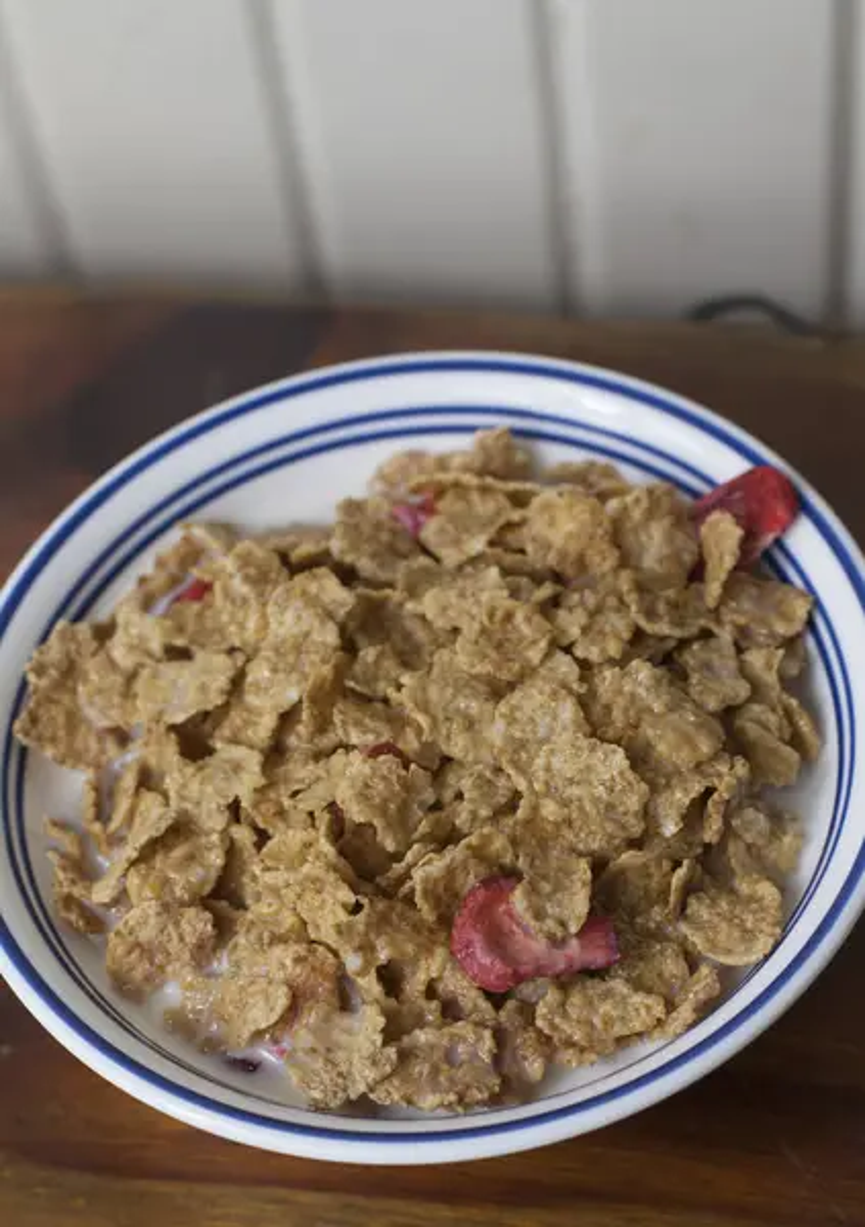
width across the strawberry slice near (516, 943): 18 mm
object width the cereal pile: 137 mm
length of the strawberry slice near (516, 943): 28 mm
